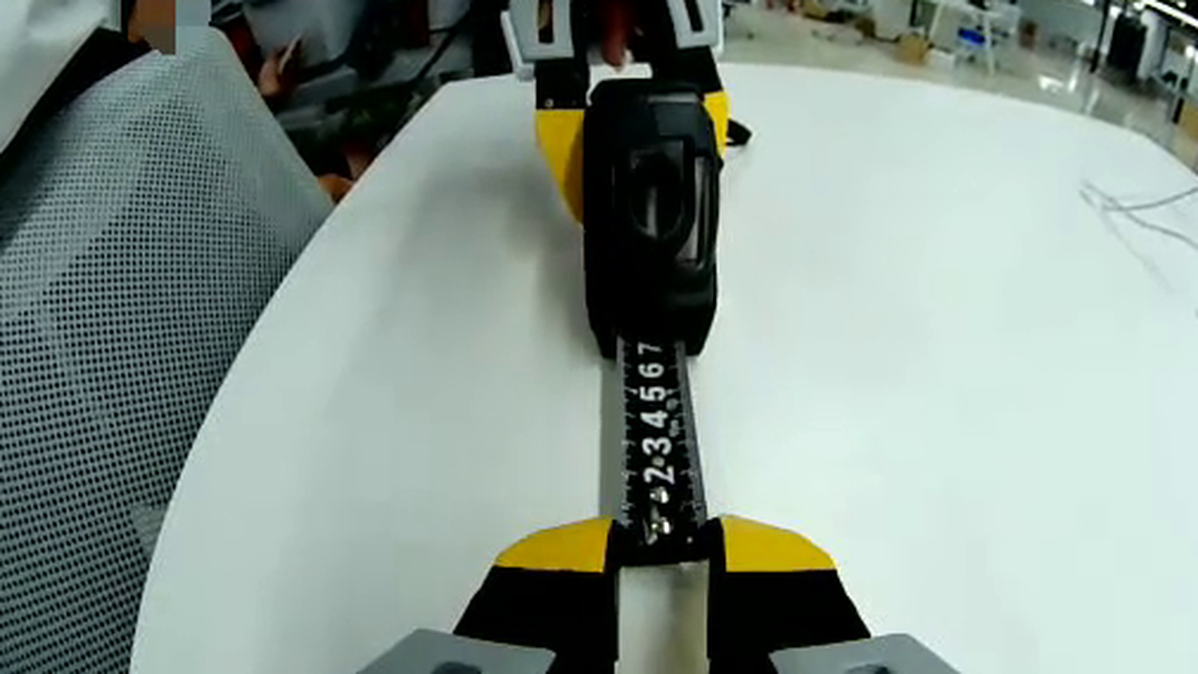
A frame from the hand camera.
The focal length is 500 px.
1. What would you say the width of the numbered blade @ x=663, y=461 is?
2.0 centimeters
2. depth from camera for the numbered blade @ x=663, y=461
13.0 centimeters
